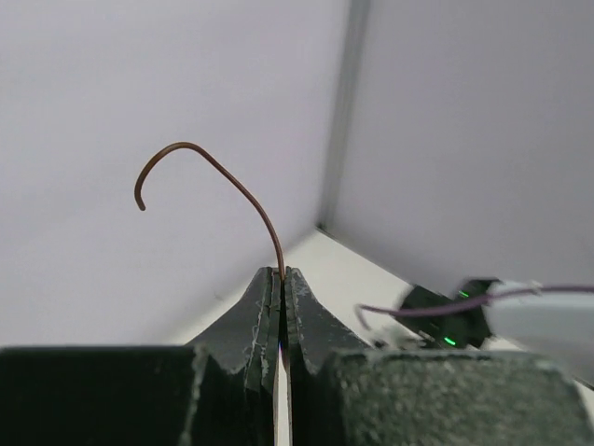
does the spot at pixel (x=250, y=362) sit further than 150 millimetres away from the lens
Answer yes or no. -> No.
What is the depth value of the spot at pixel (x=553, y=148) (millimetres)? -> 677 millimetres.
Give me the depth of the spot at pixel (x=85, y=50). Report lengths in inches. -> Maybe 17.5 inches.
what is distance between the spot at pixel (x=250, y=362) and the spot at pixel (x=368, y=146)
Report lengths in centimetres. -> It comes to 88.2 centimetres.
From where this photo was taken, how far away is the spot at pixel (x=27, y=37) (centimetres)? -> I'd say 39.7 centimetres.
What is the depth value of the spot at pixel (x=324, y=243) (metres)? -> It's roughly 1.028 metres from the lens.
